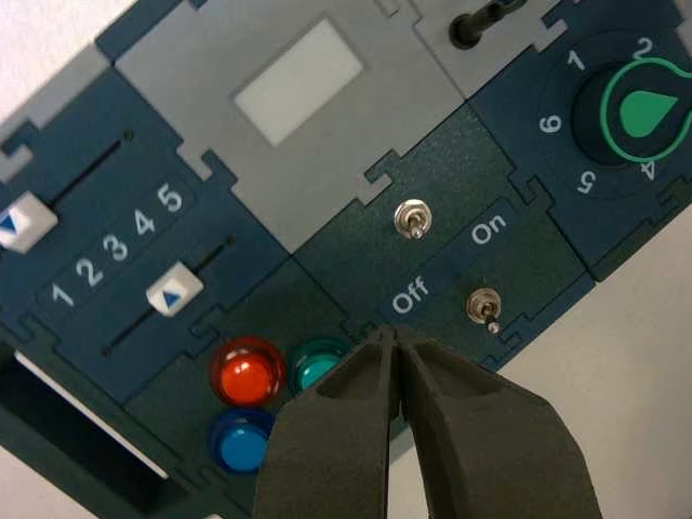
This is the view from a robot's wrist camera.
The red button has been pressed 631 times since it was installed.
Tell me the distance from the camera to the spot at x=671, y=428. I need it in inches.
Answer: 13.2
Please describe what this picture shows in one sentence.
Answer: The picture shows a robot gripper positioned over a control panel of interlocking dark blue, dark green and grey tiles fitted with sliders, toggle switches, coloured buttons and a rotary knob.
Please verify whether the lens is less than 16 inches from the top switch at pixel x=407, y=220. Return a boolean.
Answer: True
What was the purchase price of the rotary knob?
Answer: The price of the rotary knob cannot be determined from the photo.
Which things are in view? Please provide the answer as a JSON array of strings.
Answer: ["gripper fingers", "white slider knobs", "toggle switches", "red button", "blue button", "green button", "rotary knob with a green pointer", "pale rectangular panel", "interlocking panel tiles"]
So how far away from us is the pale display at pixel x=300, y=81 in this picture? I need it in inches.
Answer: 7.4
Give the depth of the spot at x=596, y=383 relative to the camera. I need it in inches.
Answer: 12.7
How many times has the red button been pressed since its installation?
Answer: The red button has been pressed 631 times since its installation.
